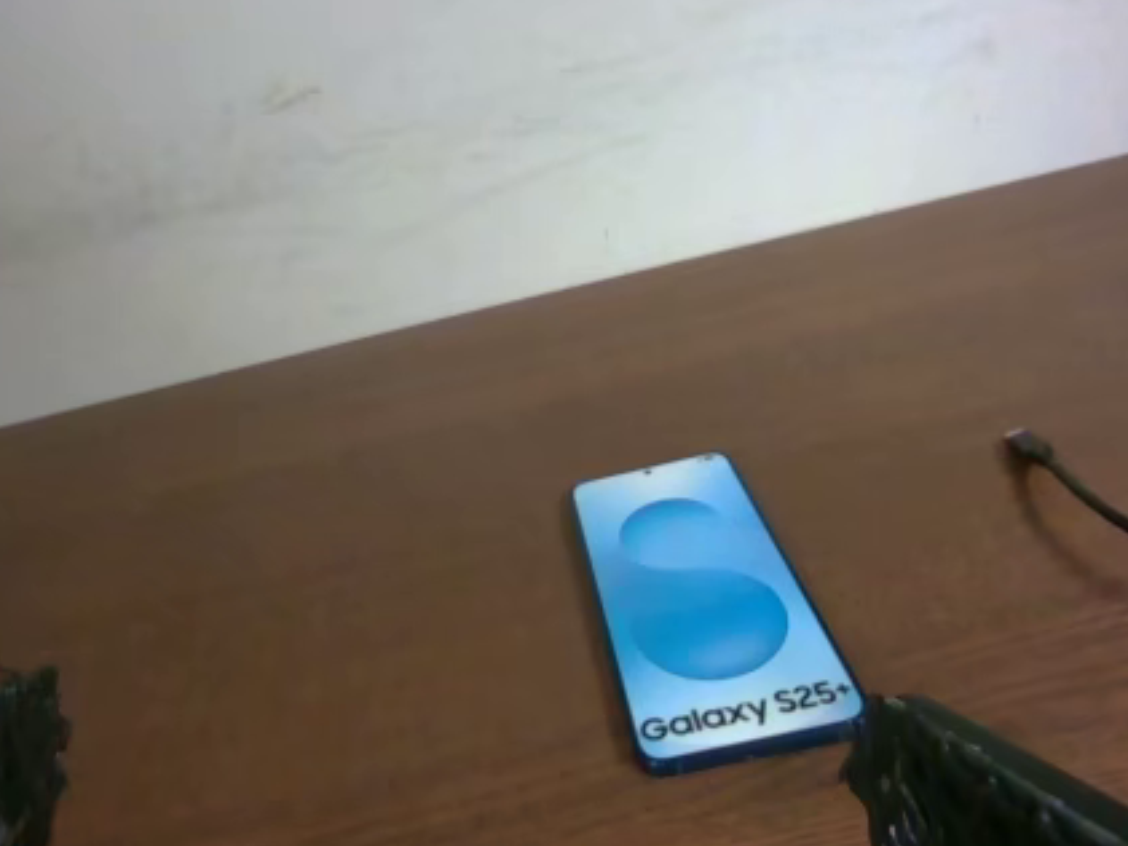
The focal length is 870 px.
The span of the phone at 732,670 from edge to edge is 7.4 cm.
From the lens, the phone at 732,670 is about 30.0 cm away.
